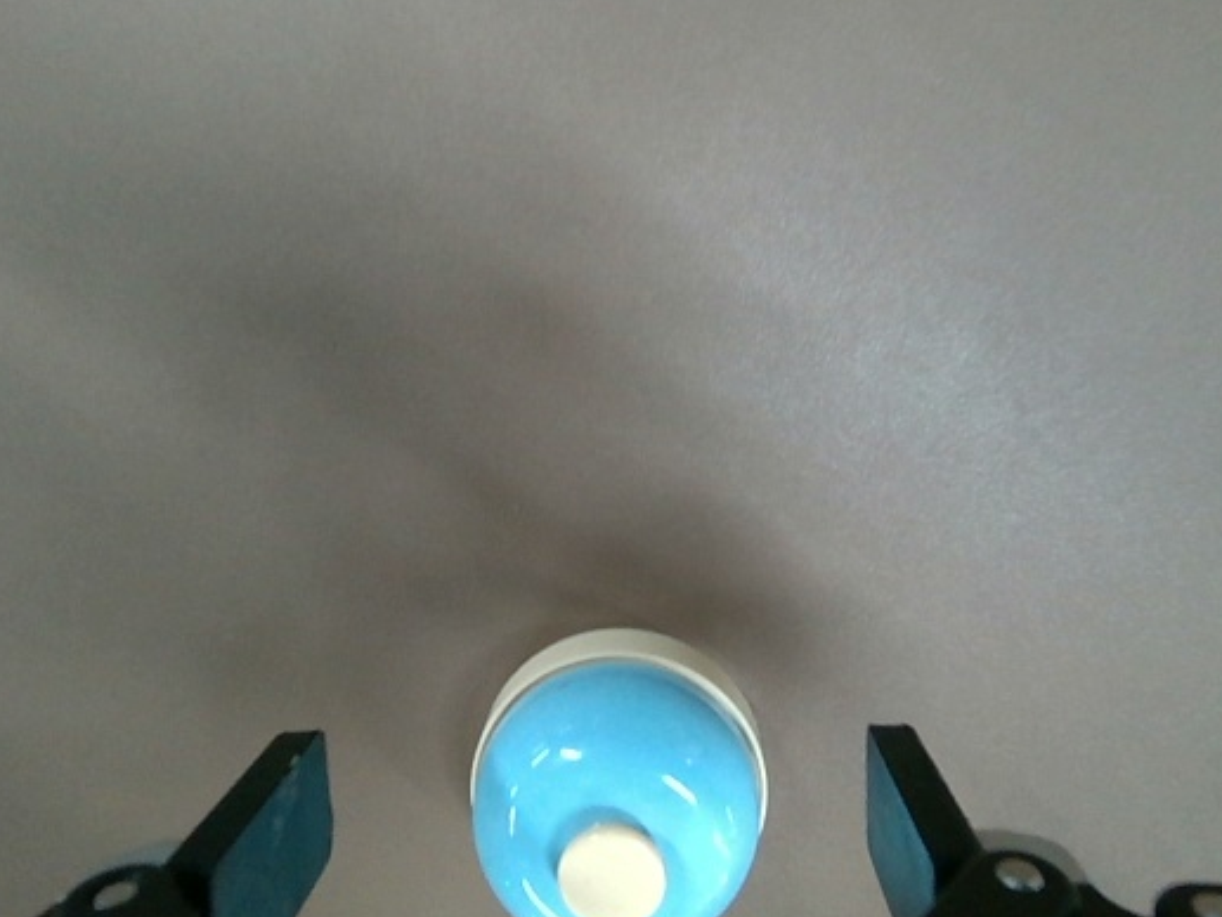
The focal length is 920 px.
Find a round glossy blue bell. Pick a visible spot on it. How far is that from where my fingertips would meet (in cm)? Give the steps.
Where the fingertips would meet: pixel (597, 745), depth ~ 16.4 cm
Round glossy blue bell: pixel (618, 762), depth ~ 16.8 cm
Ahead = object depth - fingertip depth = 16.8 - 16.4 = 0.4 cm
Right of the fingertips ~ 0.3 cm
Down from the fingertips ~ 0.5 cm
Total distance = sqrt(ahead**2 + right**2 + down**2) = sqrt(0.4**2 + 0.3**2 + 0.5**2) = 0.7 cm
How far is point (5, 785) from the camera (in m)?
0.204
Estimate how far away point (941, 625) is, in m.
0.198
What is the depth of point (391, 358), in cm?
19.3
